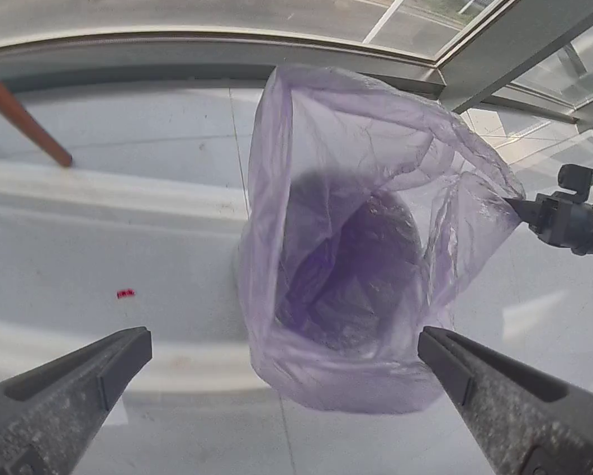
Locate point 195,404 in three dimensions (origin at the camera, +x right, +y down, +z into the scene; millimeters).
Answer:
(-167, 291, 456)

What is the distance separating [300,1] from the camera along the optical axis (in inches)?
17.96

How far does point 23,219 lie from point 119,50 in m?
0.359

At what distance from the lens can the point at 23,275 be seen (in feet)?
1.220

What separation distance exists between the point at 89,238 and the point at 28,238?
0.381 ft

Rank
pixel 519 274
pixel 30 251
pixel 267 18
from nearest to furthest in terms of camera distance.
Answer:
1. pixel 30 251
2. pixel 267 18
3. pixel 519 274

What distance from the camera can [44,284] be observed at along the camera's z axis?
386mm

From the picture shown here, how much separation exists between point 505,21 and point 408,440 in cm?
100.2

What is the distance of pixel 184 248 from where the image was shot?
18.90 inches

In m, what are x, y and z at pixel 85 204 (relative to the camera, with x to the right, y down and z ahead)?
(-0.359, -0.046, 0.422)

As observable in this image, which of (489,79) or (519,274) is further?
(519,274)

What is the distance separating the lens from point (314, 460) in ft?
1.675

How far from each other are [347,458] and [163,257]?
538 mm

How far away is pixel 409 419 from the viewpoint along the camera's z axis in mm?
592

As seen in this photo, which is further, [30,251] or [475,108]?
[475,108]

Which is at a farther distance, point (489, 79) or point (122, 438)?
point (489, 79)

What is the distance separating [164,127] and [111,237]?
223mm

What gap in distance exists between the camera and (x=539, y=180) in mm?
962

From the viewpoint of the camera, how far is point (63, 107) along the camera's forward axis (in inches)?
16.35

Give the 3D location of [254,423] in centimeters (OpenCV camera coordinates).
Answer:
(-7.1, 33.7, 48.7)

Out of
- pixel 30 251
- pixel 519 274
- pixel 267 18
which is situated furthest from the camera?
pixel 519 274

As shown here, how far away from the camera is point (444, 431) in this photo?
24.46 inches

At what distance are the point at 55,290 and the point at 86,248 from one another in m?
0.091
